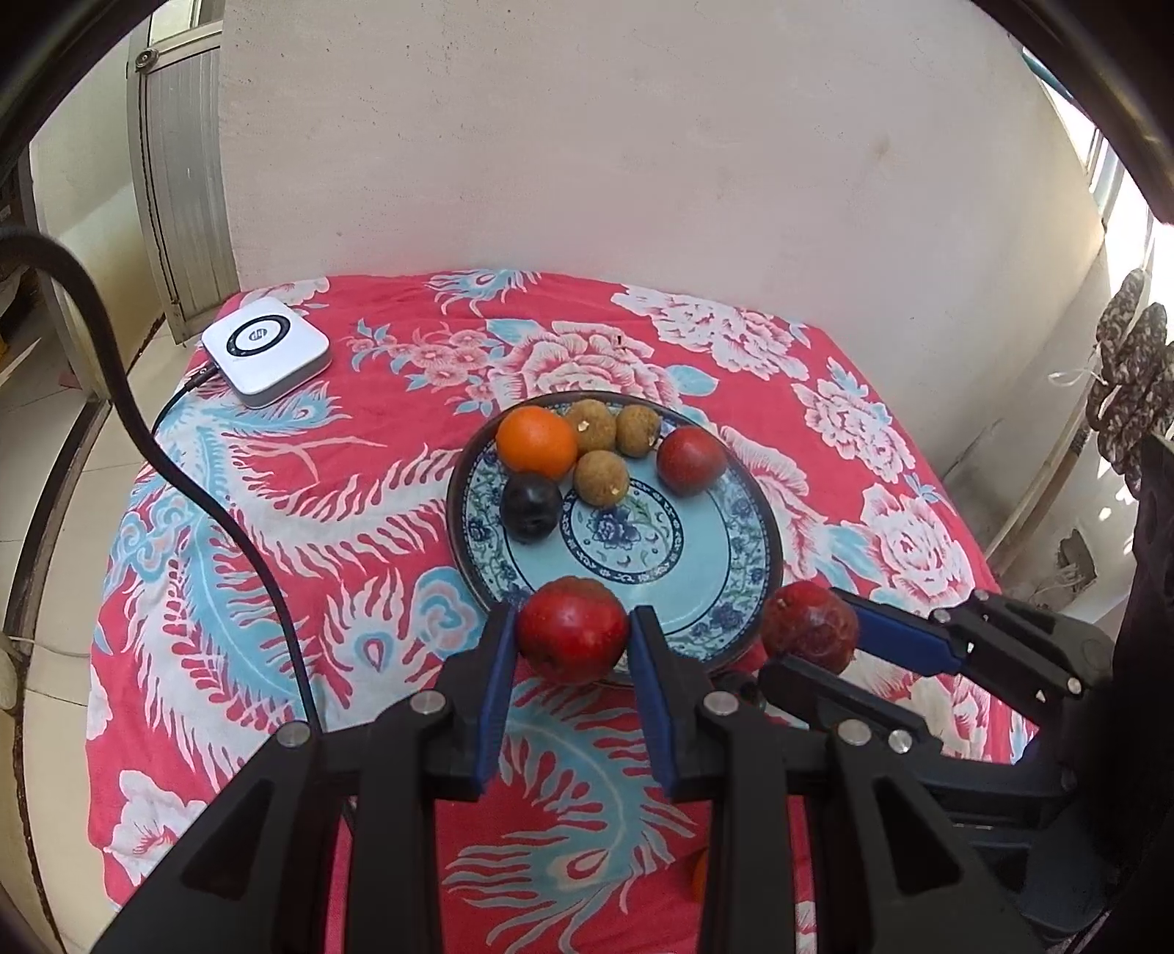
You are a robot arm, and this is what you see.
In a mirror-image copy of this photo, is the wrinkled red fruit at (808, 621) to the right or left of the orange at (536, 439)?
left

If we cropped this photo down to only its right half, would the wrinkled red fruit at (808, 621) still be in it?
yes

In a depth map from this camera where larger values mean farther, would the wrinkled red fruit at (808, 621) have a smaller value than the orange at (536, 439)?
yes

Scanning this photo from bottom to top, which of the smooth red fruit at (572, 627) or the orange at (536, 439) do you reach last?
the orange

